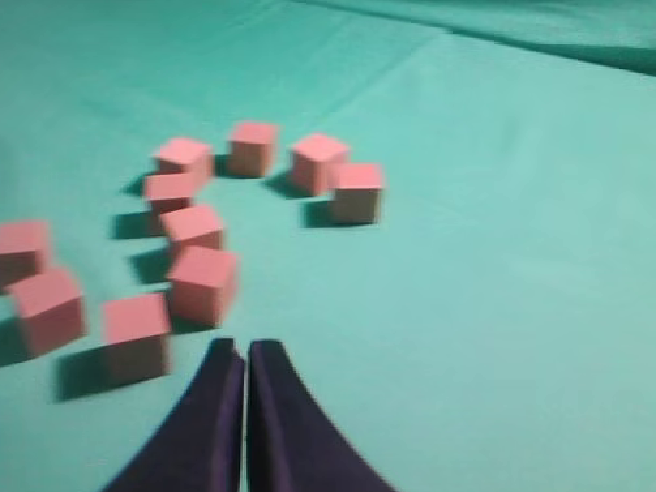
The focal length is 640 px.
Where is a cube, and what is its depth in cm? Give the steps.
Position in the image: (205, 274)
Edge pixels: (189, 320), (213, 249)
Apparent span = √((213 - 189)² + (320 - 249)²) = 75 px
True span ≈ 4.1 cm
Distance from the camera = focal length × true span / apparent span = 640 × 4.1 / 75 = 35.0 cm
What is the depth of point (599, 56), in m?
0.642
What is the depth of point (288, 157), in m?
0.511
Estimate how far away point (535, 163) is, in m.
0.482
